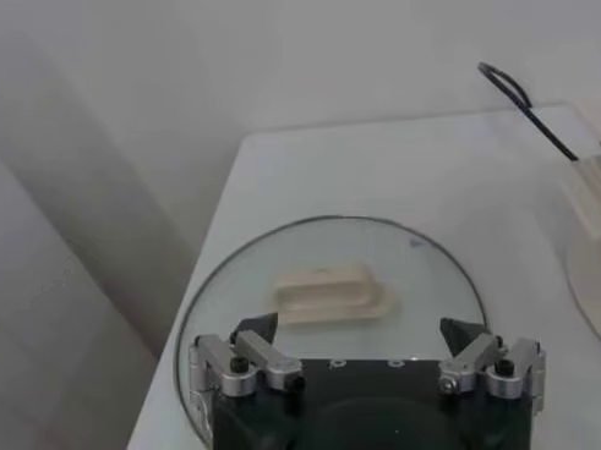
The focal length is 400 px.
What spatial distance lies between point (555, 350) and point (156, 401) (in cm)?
32.7

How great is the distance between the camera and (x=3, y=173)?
0.537 metres

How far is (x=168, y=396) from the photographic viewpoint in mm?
343

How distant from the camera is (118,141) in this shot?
2.176ft

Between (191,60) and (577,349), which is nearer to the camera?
(577,349)

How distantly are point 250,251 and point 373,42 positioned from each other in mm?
328

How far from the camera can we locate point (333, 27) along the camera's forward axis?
52.7 cm

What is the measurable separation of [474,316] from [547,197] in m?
0.193

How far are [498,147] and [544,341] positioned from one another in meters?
0.294

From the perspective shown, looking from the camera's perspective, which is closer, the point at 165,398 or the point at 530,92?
the point at 165,398

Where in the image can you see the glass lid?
[329, 264]

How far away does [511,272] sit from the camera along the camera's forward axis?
365mm

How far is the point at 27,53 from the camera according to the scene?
0.582 m

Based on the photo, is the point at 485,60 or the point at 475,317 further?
the point at 485,60

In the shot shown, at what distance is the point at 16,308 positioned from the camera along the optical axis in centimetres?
53.6

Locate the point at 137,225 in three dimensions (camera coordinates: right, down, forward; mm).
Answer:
(-300, 1, 778)

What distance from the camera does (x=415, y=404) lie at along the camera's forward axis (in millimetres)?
140

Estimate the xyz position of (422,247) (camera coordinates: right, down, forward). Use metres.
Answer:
(0.126, 0.023, 0.404)
